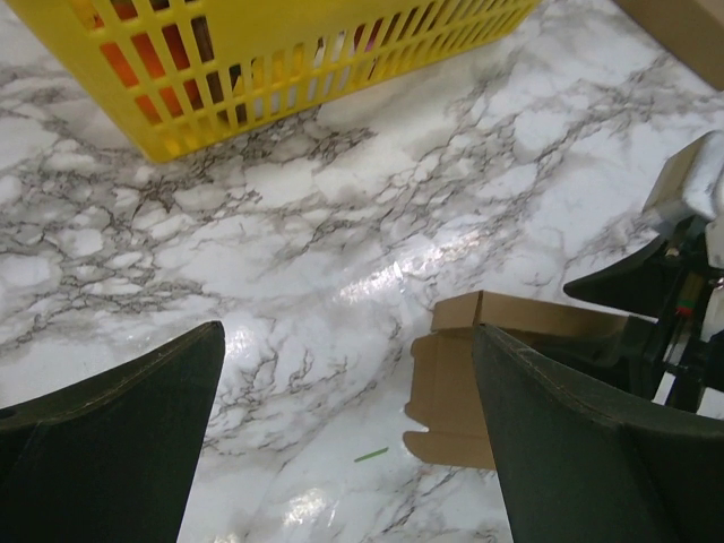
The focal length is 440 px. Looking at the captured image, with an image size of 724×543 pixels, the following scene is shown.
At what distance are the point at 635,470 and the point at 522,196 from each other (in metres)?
0.397

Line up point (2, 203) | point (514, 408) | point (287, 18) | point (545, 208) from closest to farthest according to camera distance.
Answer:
point (514, 408)
point (287, 18)
point (2, 203)
point (545, 208)

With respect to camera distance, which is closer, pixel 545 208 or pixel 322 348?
pixel 322 348

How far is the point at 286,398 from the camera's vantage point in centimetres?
34.3

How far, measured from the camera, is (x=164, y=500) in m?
0.106

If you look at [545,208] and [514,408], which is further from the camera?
[545,208]

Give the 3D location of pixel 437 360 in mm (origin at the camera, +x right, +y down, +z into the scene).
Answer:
(61, 70, 373)

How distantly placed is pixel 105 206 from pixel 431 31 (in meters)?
0.295

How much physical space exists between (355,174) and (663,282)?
24.7 cm

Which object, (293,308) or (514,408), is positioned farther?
(293,308)

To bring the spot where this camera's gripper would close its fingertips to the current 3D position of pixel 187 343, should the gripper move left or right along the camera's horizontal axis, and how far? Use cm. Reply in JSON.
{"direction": "left", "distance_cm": 4.3}

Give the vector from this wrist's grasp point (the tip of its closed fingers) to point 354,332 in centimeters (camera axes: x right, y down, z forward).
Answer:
(-0.2, 2.6, 21.5)

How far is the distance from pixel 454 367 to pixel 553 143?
253 millimetres

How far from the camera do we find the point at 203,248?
0.353 metres

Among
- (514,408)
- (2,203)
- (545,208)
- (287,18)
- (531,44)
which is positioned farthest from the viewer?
(531,44)

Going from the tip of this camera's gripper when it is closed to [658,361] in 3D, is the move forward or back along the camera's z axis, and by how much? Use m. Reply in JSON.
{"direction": "forward", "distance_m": 0.054}

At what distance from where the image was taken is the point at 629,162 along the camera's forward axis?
1.518ft

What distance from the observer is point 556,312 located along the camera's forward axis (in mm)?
312

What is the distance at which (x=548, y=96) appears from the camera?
1.505 ft

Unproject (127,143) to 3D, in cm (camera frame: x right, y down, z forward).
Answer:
(-19.4, -10.9, 35.8)

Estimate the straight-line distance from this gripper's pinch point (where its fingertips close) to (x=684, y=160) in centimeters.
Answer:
16.1

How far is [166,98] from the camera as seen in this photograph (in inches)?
10.77

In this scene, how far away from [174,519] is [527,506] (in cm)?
8.8

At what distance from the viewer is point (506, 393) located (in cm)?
11.5

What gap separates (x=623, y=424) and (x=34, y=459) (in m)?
0.088

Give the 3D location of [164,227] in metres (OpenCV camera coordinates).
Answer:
(-0.159, -0.039, 0.351)

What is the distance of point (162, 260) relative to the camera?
1.132 ft
